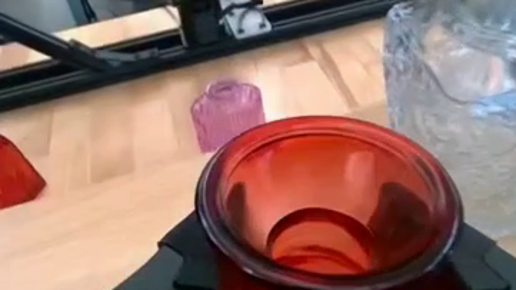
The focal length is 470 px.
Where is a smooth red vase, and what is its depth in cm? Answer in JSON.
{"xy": [328, 199], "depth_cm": 11.2}
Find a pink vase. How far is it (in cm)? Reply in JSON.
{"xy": [226, 110], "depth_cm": 42.1}
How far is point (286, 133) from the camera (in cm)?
10.6
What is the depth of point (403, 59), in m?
0.163
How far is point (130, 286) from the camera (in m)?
0.067
